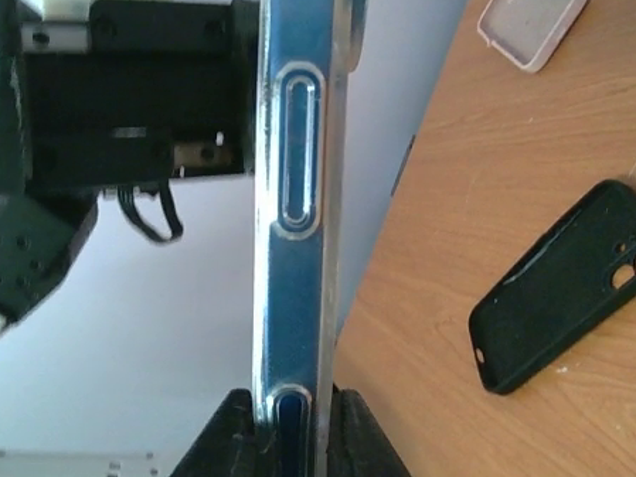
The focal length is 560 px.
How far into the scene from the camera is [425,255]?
0.55 m

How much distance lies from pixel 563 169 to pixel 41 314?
1.964 feet

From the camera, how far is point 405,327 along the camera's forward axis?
53.7cm

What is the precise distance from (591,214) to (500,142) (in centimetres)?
15.5

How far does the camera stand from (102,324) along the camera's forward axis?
0.69m

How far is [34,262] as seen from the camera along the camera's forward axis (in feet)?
0.93

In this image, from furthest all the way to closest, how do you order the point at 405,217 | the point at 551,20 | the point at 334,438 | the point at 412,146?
the point at 412,146, the point at 405,217, the point at 551,20, the point at 334,438

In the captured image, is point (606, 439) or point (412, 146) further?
point (412, 146)

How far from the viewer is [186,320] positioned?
2.346 feet

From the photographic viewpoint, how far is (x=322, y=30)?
0.212 feet

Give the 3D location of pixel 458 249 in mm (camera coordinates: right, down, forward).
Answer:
(123, 10, 499)

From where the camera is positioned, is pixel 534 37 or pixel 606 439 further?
pixel 534 37

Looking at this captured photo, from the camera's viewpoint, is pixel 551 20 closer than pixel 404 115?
Yes

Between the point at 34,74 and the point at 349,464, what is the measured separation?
18.4 cm

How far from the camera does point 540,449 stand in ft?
1.11

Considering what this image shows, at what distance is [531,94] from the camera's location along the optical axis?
1.552ft

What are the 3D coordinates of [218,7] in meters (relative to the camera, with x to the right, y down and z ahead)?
(-0.038, -0.088, 0.207)

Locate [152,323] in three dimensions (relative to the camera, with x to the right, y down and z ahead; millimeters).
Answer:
(-213, 109, 704)

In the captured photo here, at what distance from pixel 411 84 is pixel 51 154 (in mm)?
628

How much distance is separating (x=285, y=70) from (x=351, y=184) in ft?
2.25

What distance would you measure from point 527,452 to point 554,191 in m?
0.18

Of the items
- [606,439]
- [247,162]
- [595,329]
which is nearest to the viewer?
[247,162]

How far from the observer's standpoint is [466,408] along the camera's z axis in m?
0.41
